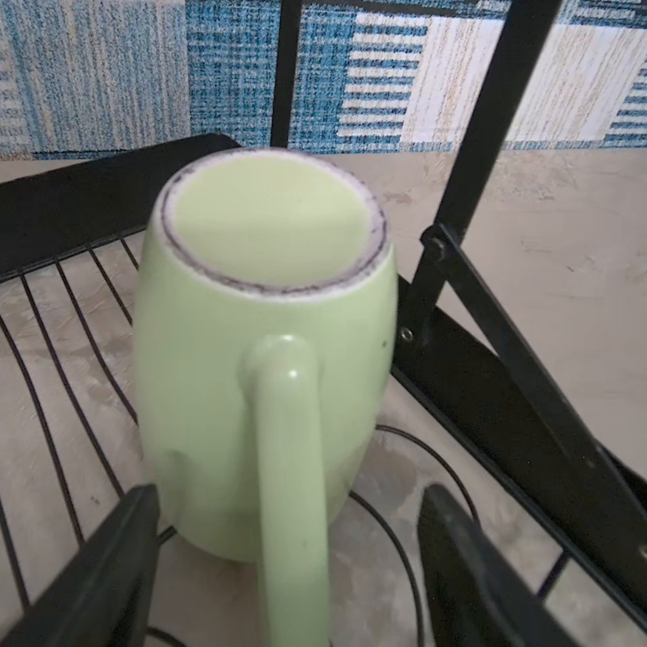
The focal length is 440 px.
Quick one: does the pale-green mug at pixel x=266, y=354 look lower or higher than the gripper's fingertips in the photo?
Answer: higher
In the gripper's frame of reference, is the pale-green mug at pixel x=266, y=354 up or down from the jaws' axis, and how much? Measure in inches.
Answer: 1.3 inches up
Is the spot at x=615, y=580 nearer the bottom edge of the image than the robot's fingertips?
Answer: yes
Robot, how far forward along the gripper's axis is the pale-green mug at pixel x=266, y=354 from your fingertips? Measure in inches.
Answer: approx. 0.3 inches
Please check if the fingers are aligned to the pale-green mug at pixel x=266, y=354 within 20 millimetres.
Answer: no
